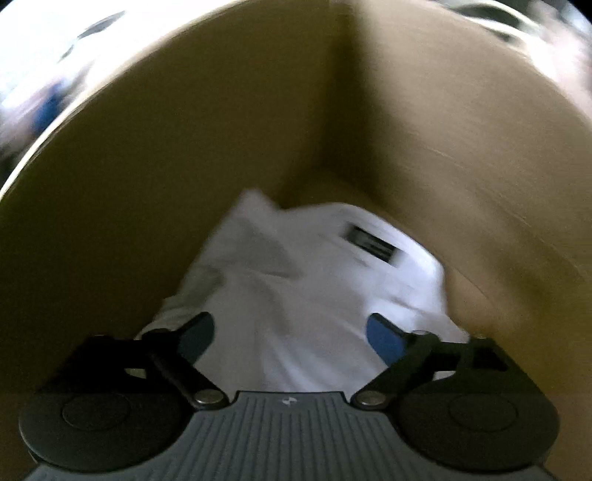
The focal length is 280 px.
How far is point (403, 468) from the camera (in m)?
0.036
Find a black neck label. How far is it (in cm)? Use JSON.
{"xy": [372, 249], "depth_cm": 24.9}
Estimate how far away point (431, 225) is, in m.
0.234
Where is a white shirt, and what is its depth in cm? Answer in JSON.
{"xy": [307, 281], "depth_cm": 22.7}
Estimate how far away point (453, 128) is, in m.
0.143
